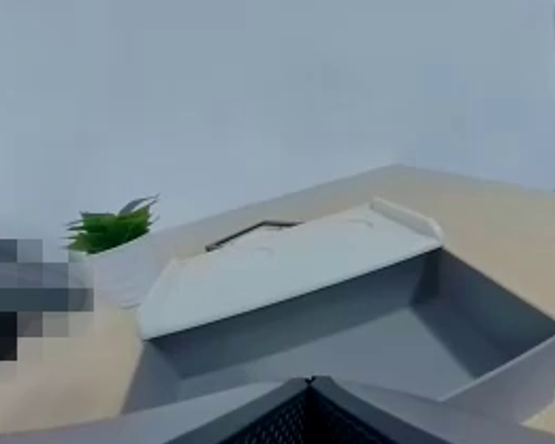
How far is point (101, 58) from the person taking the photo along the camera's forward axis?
0.951 m

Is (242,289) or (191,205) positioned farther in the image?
(191,205)

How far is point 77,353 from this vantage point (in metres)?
0.380

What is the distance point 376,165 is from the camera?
1.079 metres

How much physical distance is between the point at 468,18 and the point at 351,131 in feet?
2.154

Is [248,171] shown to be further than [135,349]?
Yes

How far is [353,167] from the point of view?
1.077 metres

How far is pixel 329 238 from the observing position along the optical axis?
1.008 feet

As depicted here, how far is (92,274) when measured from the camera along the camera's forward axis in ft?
1.539

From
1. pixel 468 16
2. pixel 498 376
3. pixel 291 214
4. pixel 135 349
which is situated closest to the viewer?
pixel 498 376

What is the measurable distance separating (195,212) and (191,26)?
0.608m

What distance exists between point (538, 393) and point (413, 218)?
17.1 cm

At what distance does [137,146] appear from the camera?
3.345ft

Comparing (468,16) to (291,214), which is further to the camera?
(468,16)

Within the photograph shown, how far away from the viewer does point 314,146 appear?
1.054 meters

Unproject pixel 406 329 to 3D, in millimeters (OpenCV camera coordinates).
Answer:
(101, 86, 235)

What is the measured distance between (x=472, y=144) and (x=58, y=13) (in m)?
1.570

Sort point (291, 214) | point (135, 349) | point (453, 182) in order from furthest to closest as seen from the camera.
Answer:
point (291, 214) → point (453, 182) → point (135, 349)

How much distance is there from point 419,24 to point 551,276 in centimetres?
108.2

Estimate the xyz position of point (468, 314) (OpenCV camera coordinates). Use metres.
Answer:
(0.139, 0.069, 0.207)

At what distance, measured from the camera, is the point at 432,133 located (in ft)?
3.485

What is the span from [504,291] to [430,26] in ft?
3.854

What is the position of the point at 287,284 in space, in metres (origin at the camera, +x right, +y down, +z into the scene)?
(0.007, 0.047, 0.239)
